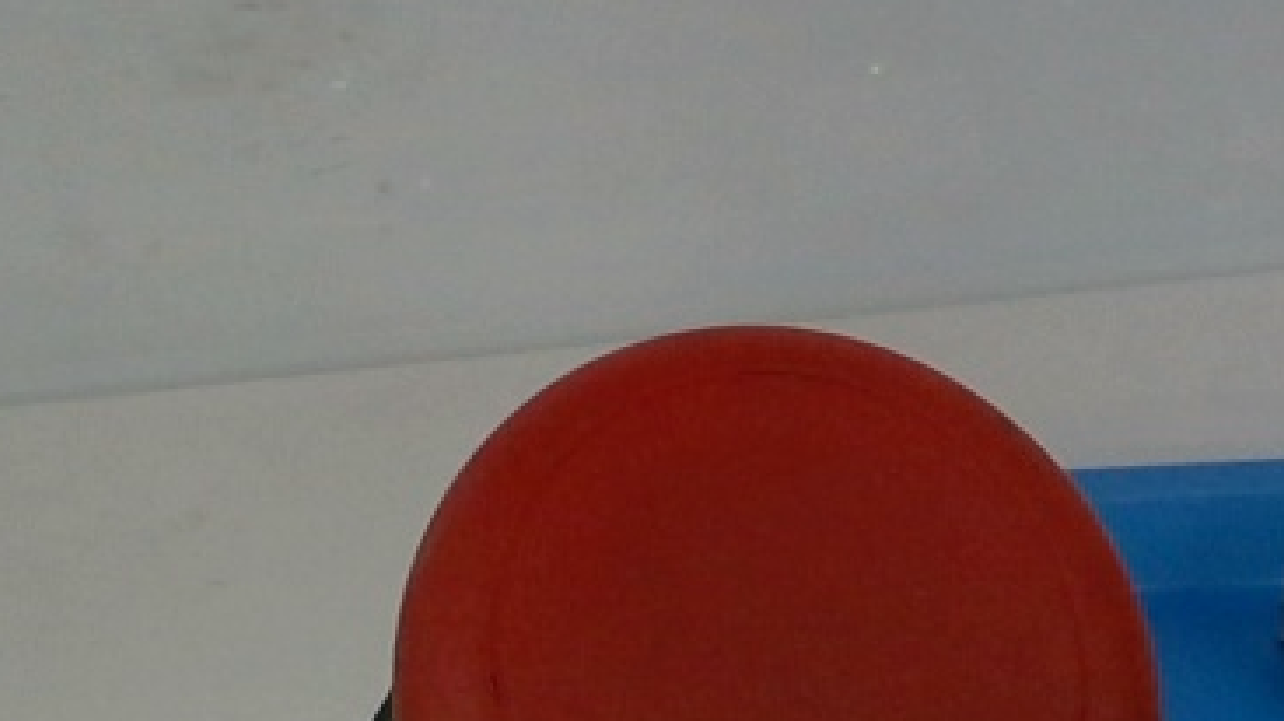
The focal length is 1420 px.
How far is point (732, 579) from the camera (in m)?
0.07
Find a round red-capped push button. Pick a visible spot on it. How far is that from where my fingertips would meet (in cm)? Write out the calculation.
Where the fingertips would meet: at (728, 605), depth ≈ 10.0 cm
Round red-capped push button: at (774, 705), depth ≈ 6.4 cm
Forward = object depth - fingertip depth = 6.4 - 10.0 = -3.6 cm
Right of the fingertips ≈ -0.1 cm
Down from the fingertips ≈ -0.4 cm
Total distance = sqrt(forward^2 + right^2 + down^2) = sqrt((-3.6)^2 + (-0.1)^2 + (-0.4)^2) = 3.6 cm
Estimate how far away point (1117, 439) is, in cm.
48.9
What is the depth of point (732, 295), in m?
0.58
